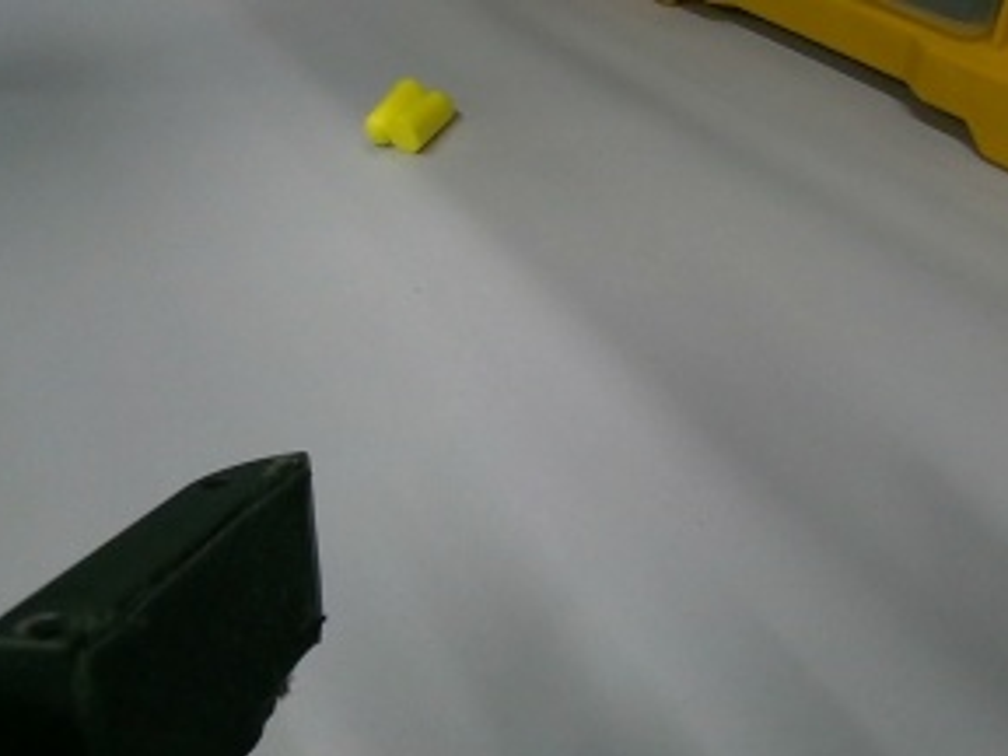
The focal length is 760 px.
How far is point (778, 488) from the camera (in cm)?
15.8
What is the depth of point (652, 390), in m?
0.178
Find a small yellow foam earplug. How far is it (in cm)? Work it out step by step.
Pixel: (414, 113)
Edge pixels: (381, 145), (433, 93)
Size in pixels = √((433 − 381)² + (145 − 93)²) = 74 px
True size ≈ 2.4 cm
Distance from the camera = focal length × true size ÷ size in pixels = 760 × 2.4 ÷ 74 = 24.6 cm
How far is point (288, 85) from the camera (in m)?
0.289
